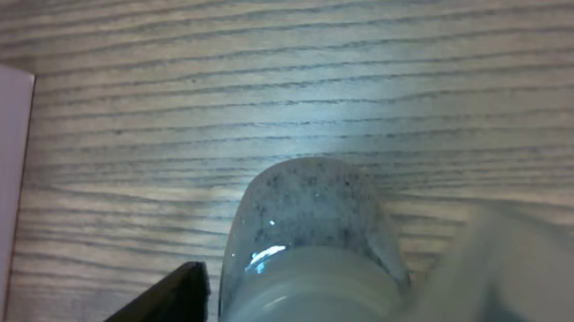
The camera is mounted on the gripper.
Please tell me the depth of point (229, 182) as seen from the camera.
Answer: about 7.6 inches
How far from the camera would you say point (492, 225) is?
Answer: about 7.1 inches
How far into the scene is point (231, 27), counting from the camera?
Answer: about 7.7 inches
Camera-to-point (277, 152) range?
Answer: about 7.5 inches
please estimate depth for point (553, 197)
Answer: about 7.0 inches
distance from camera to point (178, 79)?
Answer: about 7.7 inches
